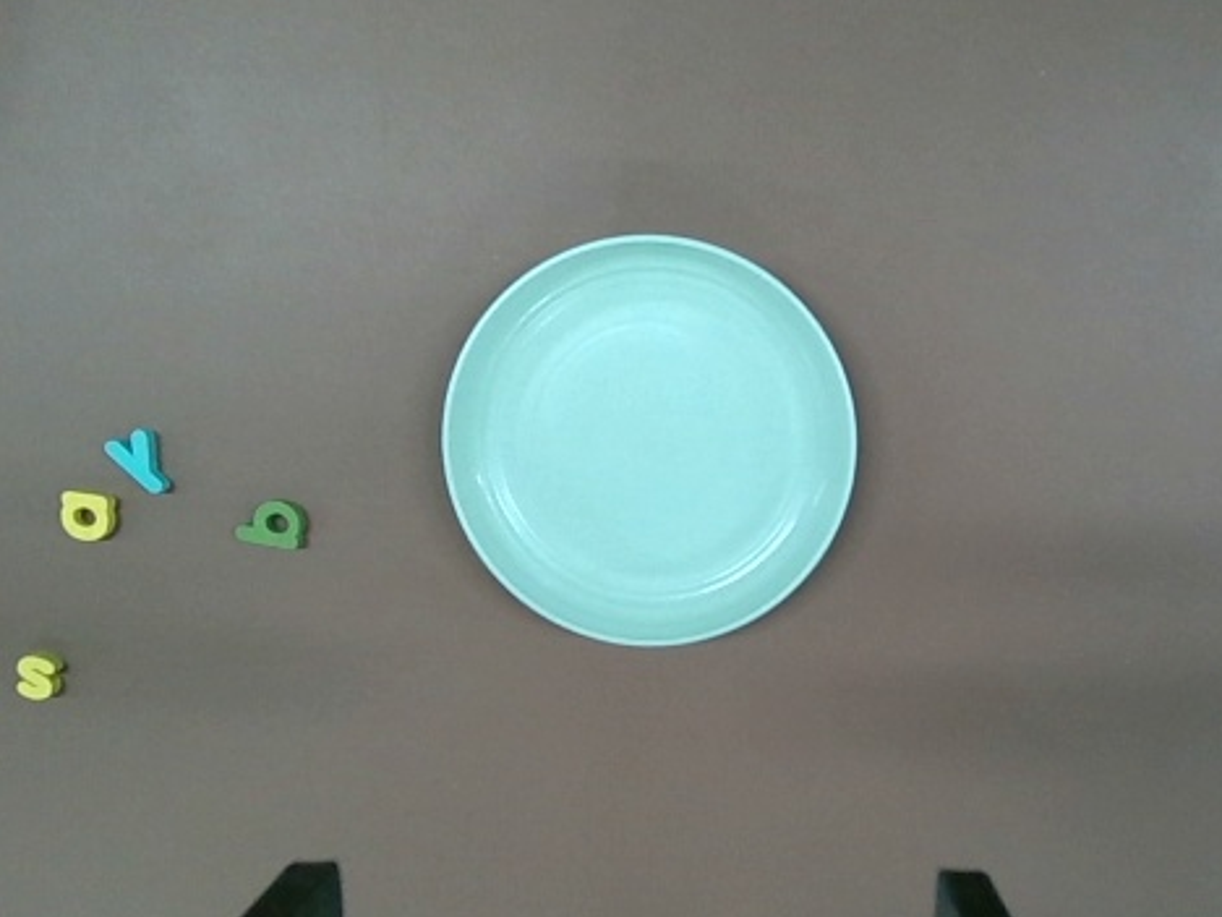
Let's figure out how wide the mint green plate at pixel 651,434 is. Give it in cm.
About 20 centimetres
